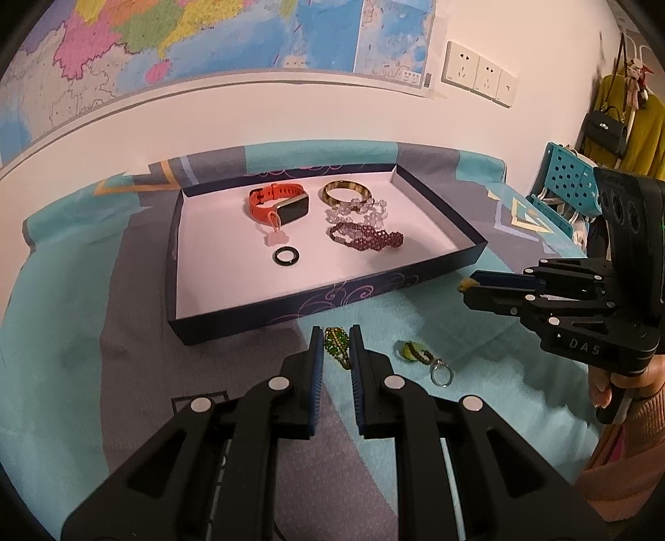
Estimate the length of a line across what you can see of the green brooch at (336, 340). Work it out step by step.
True span ≈ 1.7 cm
Edges: (336, 327), (337, 361)
Span in pixels = √((337 - 336)² + (361 - 327)²) = 34 px
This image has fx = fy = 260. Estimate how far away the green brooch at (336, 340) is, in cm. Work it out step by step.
Distance from the camera = focal length × true span / span in pixels = 260 × 1.7 / 34 = 13.0 cm
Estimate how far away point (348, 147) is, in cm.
36.7
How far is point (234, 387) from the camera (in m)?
0.142
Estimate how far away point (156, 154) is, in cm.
26.6
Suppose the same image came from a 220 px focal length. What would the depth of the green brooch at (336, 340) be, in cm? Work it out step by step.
Distance from the camera = focal length × true span / span in pixels = 220 × 1.7 / 34 = 11.0 cm
